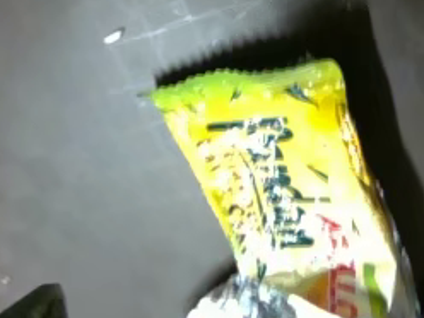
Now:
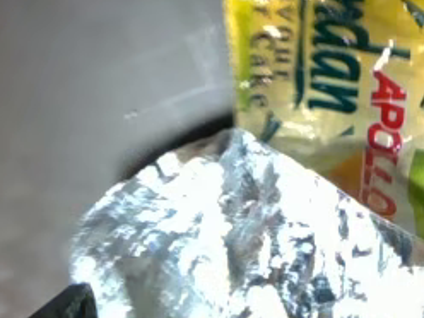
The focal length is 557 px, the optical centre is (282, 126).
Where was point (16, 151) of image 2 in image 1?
out of view
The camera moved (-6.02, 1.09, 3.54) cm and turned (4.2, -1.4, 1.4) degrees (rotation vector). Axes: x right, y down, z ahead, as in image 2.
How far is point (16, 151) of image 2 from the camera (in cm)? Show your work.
Same point in image 1: out of view, so can't triangulate
Depth ≈ 15.2 cm
